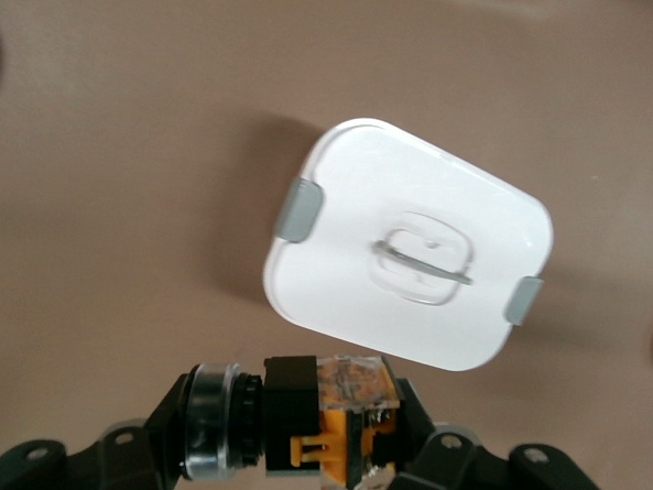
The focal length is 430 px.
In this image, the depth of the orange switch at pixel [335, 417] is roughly 11.8 centimeters.
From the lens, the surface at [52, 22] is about 47.3 centimeters away.
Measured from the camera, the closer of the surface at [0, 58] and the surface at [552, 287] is the surface at [0, 58].
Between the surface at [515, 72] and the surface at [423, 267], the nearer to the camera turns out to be the surface at [423, 267].
